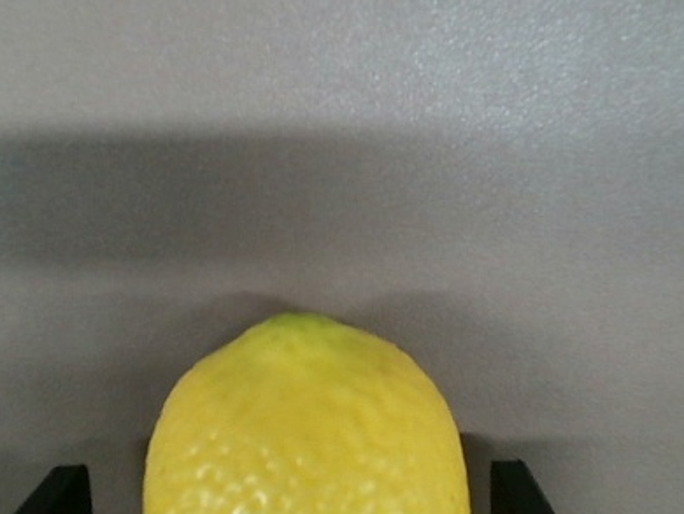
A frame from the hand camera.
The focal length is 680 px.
Could you check if the yellow lemon at (307, 478) is closer to the camera than 0.04 m?
1. Yes
2. No
-> 2.
Range to the spot at pixel (660, 239)?
1. 0.07 m
2. 0.15 m
-> 2.
How far is the spot at pixel (60, 106) from where the picture was taken?
1. 0.14 m
2. 0.04 m
3. 0.03 m
4. 0.08 m
-> 1.
The spot at pixel (42, 160): more than 0.3 m from the lens or not?
1. No
2. Yes
-> 1.
What's the distance between the spot at pixel (409, 409) and the yellow lemon at (307, 478)?
1. 0.04 m
2. 0.02 m
-> 2.
